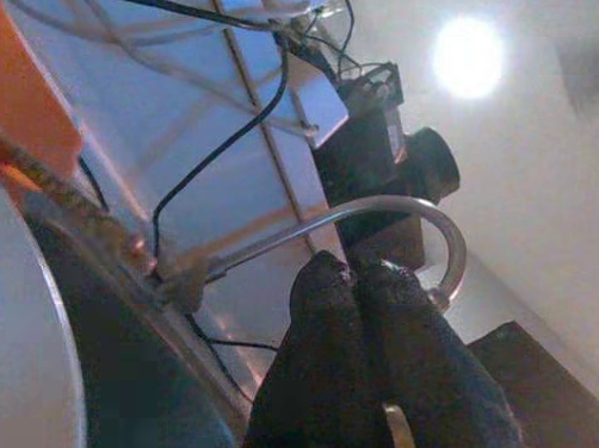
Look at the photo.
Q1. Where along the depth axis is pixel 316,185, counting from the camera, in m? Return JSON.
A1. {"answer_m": 0.581}

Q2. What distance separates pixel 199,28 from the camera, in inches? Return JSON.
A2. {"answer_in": 17.5}

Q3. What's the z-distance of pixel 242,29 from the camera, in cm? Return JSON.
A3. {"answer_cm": 44.7}

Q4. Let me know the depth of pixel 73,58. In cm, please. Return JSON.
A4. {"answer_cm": 43.0}

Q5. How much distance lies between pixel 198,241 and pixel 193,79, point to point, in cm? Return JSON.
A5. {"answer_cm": 19.7}

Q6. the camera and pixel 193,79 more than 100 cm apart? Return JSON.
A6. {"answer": false}

